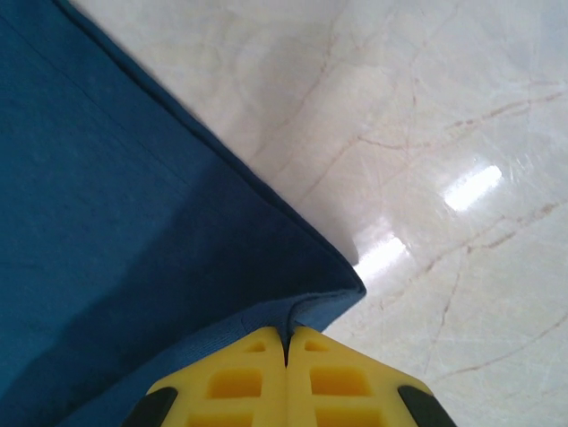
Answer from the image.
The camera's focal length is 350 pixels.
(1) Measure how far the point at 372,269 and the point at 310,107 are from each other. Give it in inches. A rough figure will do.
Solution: 3 inches
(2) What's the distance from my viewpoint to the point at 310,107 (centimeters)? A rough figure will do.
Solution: 13 centimeters
